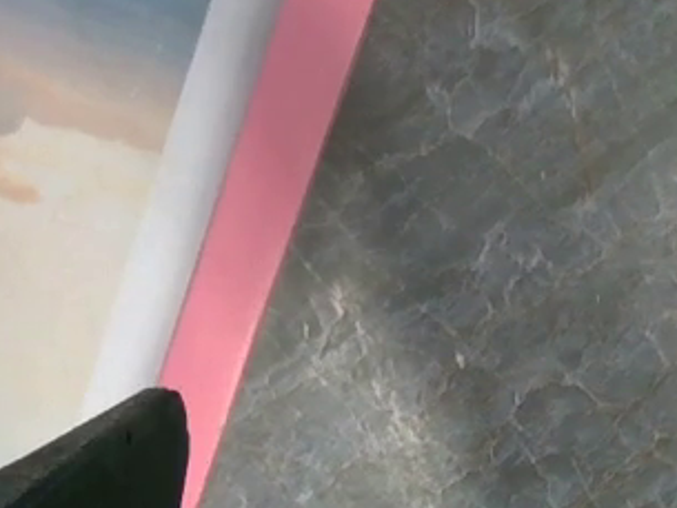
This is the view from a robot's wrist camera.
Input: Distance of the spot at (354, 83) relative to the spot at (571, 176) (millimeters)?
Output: My estimate is 64 millimeters.
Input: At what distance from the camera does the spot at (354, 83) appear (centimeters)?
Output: Depth: 26 centimeters.
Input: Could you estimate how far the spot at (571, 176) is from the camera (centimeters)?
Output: It's about 26 centimeters away.
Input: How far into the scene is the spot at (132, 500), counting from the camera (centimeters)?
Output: I'd estimate 13 centimeters.
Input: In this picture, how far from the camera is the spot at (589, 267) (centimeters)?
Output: It's roughly 26 centimeters from the lens.
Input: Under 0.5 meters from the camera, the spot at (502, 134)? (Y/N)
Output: Y
